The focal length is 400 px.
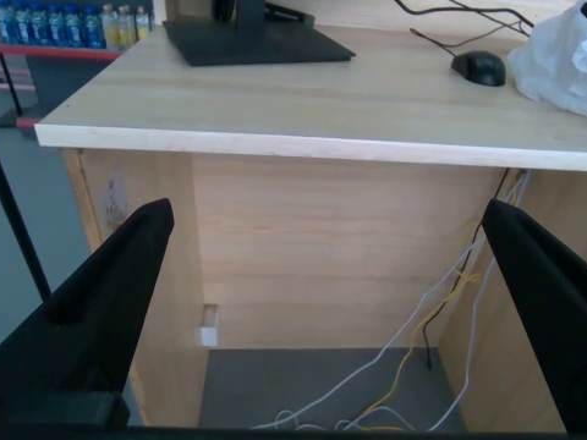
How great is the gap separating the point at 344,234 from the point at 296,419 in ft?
1.793

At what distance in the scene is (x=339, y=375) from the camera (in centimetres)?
120.0

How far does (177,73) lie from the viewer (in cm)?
44.0

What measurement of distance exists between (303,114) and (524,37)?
2.120 ft

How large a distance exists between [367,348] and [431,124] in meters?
1.045

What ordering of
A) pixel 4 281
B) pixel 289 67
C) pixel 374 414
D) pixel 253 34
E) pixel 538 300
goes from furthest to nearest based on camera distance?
pixel 4 281 > pixel 374 414 > pixel 253 34 > pixel 289 67 > pixel 538 300

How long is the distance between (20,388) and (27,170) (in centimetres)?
222.7

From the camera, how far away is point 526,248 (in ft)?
0.358

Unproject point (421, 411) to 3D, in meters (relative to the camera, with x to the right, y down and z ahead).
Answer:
(0.373, 0.560, 1.147)

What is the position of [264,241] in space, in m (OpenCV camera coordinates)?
(-0.072, 0.057, 1.003)

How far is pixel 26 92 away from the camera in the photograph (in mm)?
2348

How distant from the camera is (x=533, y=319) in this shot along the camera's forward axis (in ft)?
0.341

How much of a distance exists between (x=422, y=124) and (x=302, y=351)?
1013 mm

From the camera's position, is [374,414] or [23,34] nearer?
[374,414]

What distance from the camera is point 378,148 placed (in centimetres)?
31.9

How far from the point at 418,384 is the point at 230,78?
1097mm

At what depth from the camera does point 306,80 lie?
45.9 cm

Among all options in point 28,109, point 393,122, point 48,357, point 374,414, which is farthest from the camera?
point 28,109

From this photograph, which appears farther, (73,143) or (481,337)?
(481,337)

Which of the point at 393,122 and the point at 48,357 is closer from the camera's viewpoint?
the point at 48,357

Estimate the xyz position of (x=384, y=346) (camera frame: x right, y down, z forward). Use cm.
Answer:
(29.3, 41.1, 127.7)

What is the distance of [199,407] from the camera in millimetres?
1098

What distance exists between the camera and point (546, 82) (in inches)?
17.79
